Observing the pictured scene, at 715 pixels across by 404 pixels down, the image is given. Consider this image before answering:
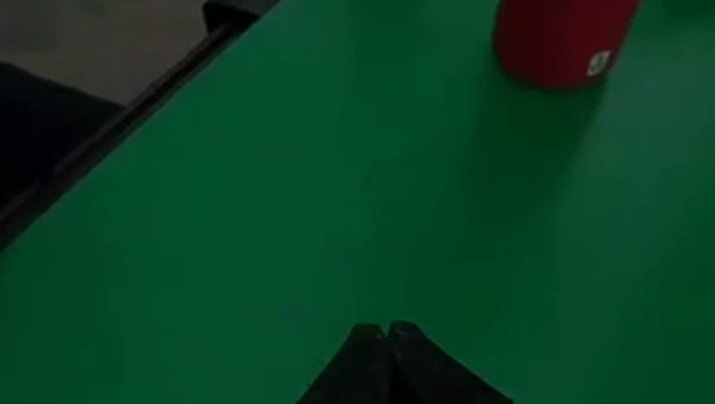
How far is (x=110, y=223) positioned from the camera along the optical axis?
0.284 metres

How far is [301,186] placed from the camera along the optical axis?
298mm

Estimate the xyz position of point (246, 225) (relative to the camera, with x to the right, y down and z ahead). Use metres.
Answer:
(-0.051, 0.011, 0.283)

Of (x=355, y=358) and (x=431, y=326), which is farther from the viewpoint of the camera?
(x=431, y=326)

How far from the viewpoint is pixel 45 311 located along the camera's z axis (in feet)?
0.834

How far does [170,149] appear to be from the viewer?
0.313m

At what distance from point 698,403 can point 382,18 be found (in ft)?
0.847

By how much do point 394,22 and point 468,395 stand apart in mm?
328

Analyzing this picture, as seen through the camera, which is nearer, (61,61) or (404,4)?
(404,4)

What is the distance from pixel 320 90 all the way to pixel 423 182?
8.2 centimetres

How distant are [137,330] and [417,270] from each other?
0.391 ft

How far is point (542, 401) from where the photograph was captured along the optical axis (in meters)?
0.233

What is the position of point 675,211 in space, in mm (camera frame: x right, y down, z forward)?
(140, 5, 289)

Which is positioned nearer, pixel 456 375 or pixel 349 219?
pixel 456 375

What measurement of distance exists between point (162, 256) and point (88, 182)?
63 mm

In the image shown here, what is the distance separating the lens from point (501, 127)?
0.323m

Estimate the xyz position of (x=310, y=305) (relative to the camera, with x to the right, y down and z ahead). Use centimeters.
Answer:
(-2.0, 4.3, 25.8)

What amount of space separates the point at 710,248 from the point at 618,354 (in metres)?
0.070

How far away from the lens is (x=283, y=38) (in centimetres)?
36.9

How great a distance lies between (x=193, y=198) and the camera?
0.961ft

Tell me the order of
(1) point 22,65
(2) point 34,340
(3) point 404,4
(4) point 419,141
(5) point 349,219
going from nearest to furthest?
(2) point 34,340 < (5) point 349,219 < (4) point 419,141 < (3) point 404,4 < (1) point 22,65

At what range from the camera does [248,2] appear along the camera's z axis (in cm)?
38.7

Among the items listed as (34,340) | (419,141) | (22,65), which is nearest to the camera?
(34,340)
